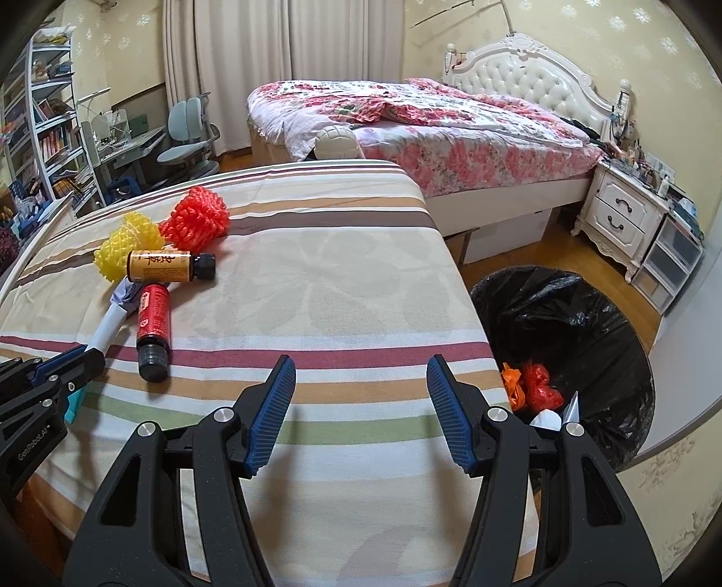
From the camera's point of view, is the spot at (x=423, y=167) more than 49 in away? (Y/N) N.
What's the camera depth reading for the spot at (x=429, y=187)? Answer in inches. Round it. 28
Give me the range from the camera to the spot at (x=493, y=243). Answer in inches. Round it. 44
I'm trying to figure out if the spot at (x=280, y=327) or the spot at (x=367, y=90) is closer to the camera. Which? spot at (x=280, y=327)
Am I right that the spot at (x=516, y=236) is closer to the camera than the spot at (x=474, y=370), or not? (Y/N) N.
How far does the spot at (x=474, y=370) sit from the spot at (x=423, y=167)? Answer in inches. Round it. 26
